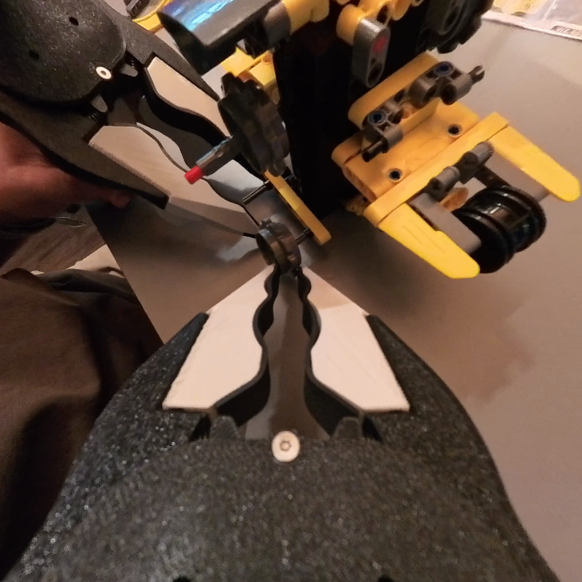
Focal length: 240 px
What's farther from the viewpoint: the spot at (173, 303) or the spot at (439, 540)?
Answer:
the spot at (173, 303)
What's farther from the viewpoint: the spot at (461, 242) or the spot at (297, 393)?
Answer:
the spot at (297, 393)
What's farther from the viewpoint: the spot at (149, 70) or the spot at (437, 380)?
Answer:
the spot at (149, 70)
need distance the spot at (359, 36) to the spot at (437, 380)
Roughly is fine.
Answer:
10 centimetres
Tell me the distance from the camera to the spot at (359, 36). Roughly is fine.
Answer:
7 centimetres
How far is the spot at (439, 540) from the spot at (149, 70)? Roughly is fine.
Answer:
22 centimetres
